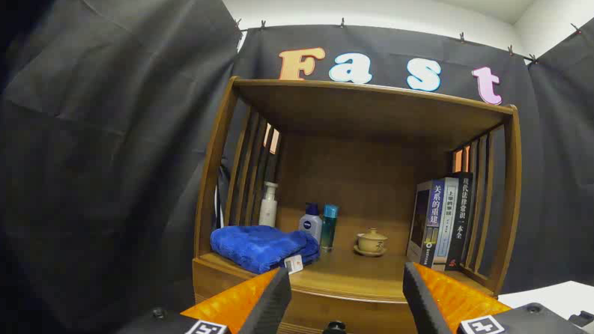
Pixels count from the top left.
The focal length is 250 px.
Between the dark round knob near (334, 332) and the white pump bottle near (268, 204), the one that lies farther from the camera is the white pump bottle.
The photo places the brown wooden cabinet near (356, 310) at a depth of 32.7 cm.
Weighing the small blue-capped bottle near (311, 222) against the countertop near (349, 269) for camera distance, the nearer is the countertop.
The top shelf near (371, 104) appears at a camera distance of 46.2 cm.
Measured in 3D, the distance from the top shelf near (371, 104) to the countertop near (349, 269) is 40.9 cm.
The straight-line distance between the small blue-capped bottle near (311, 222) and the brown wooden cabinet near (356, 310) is 36.0 cm.
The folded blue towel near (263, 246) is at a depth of 41.8 cm.
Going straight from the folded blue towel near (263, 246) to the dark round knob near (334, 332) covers 21.1 cm.
